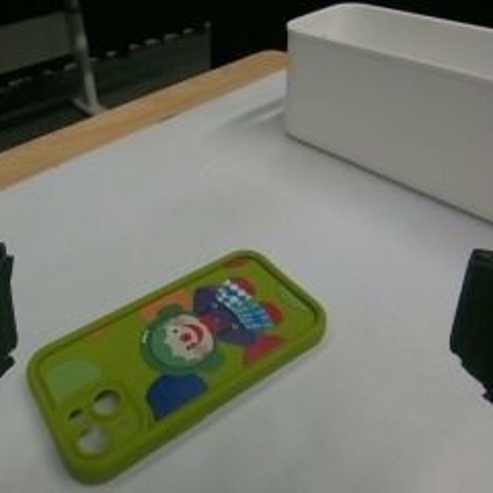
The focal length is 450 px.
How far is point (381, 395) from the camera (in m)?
0.217
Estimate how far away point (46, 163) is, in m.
0.427
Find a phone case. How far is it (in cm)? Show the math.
Position in the image: (132, 376)
Endpoints: (49, 426), (308, 297)
Apparent span = sqrt((308 - 49)^2 + (426 - 297)^2) = 289 px
Real span: about 14.8 cm
Depth = focal length * real span / apparent span = 450 * 14.8 / 289 = 23.0 cm
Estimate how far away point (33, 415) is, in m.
0.215
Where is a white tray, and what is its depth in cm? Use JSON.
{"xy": [477, 111], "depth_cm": 27.5}
